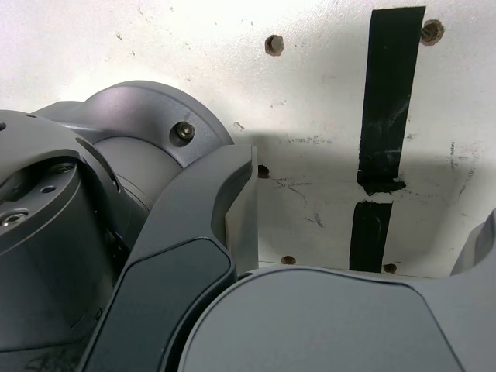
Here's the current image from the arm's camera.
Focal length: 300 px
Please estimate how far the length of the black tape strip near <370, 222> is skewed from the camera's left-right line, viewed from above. 84°.
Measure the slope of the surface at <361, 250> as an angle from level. 1°.
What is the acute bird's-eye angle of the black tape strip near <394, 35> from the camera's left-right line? 81°.
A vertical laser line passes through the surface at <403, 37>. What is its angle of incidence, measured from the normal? 0°.
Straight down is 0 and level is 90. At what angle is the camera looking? 35°.
